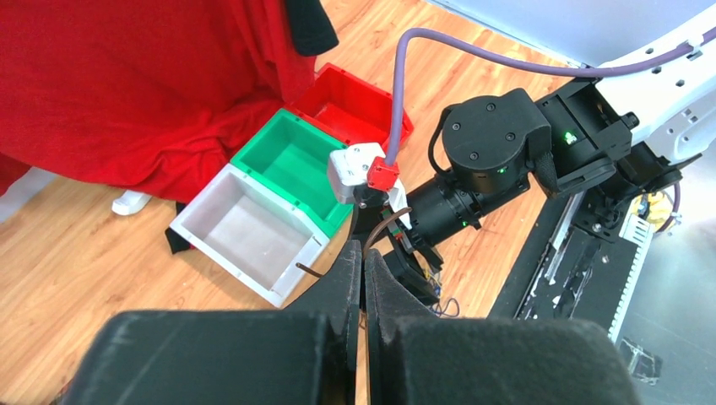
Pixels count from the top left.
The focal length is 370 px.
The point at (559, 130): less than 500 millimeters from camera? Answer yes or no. yes
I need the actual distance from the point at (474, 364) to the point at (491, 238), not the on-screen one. about 576 millimeters
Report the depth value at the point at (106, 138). about 520 millimeters
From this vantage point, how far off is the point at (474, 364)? about 32 millimeters
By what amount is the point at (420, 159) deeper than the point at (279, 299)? about 136 millimeters
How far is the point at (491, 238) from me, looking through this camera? about 573 millimeters
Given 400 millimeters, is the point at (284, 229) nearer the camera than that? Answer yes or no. no
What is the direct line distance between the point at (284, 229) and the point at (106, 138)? about 286 millimeters
